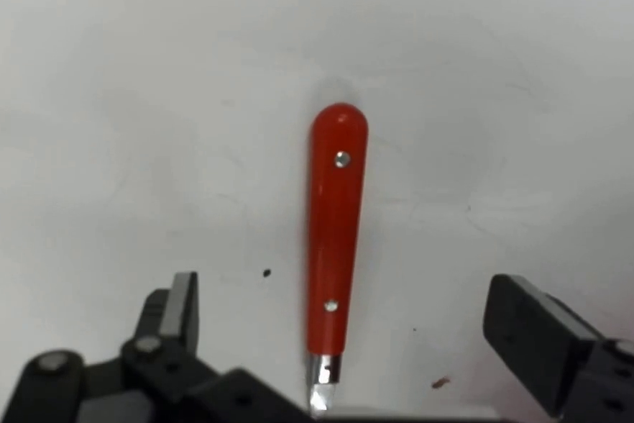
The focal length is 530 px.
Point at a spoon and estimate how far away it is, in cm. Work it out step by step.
Location: (334, 232)
Opposite edges: (306, 256), (354, 260)
Size in pixels = sqrt((354 - 306)^2 + (260 - 256)^2) = 48 px
Physical size: about 1.6 cm
Distance = focal length * physical size / size in pixels = 530 * 1.6 / 48 = 17.7 cm
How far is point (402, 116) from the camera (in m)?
0.171
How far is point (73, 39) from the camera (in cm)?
16.3
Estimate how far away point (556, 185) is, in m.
0.178
